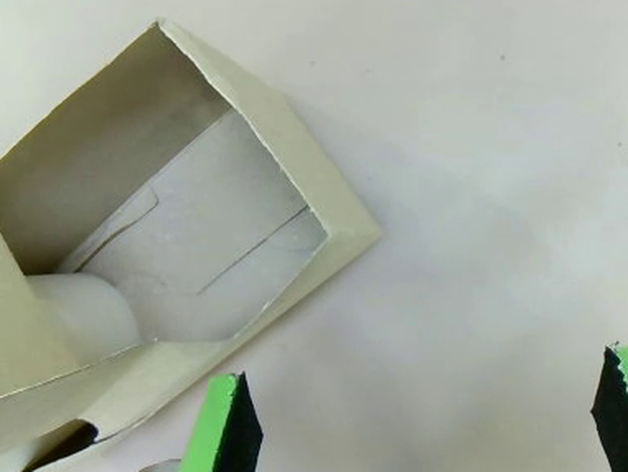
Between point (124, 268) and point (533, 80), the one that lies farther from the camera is point (124, 268).
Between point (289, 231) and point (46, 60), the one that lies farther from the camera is point (46, 60).
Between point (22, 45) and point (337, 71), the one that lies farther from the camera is point (22, 45).
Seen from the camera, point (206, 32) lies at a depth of 0.267 metres.
